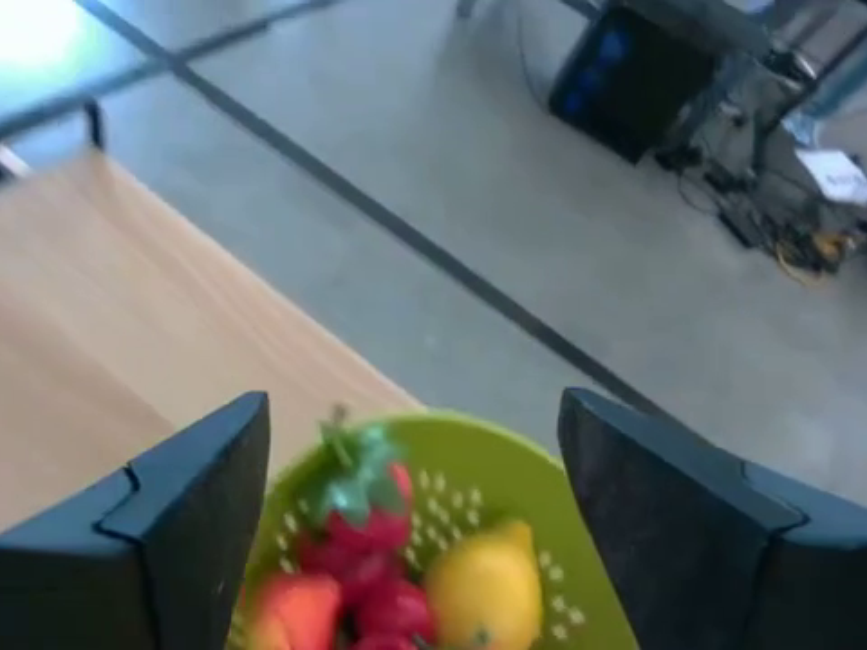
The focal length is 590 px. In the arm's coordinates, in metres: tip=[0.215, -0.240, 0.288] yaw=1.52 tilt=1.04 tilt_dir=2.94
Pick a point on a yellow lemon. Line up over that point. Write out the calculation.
Yellow lemon: pixel (484, 587)
Where the gripper would land: (325, 570)
Gap right in the picture ≈ 0.057 m
Gap up in the picture ≈ -0.001 m
Picture right, in the arm's axes = (cos(yaw), sin(yaw)) = (cos(1.52), sin(1.52)) = (0.051, 0.999)
Picture up, in the arm's axes = (-sin(yaw), cos(yaw)) = (-0.999, 0.051)
Move = gap right * picture right + gap up * picture up = 0.057 * (0.051, 0.999) + (-0.001) * (-0.999, 0.051) = (0.004, 0.057) m
Goal = tip + move = (0.215, -0.240) + (0.004, 0.057) = (0.219, -0.183) m
Length of the move = sqrt(0.004^2 + 0.057^2) = 0.057 m
Already lined up (within 0.02 m)? 0.057 >= 0.02, so no
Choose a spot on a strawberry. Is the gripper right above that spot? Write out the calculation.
Strawberry: pixel (358, 506)
Where the gripper would land: (325, 570)
Gap right in the picture ≈ 0.005 m
Gap up in the picture ≈ 0.012 m
Picture right, in the arm's axes = (cos(yaw), sin(yaw)) = (cos(1.52), sin(1.52)) = (0.051, 0.999)
Picture up, in the arm's axes = (-sin(yaw), cos(yaw)) = (-0.999, 0.051)
Move = gap right * picture right + gap up * picture up = 0.005 * (0.051, 0.999) + 0.012 * (-0.999, 0.051) = (-0.012, 0.006) m
Goal = tip + move = (0.215, -0.240) + (-0.012, 0.006) = (0.203, -0.234) m
Length of the move = sqrt((-0.012)^2 + 0.006^2) = 0.013 m
Lined up (within 0.02 m)? 0.013 < 0.02, so yes
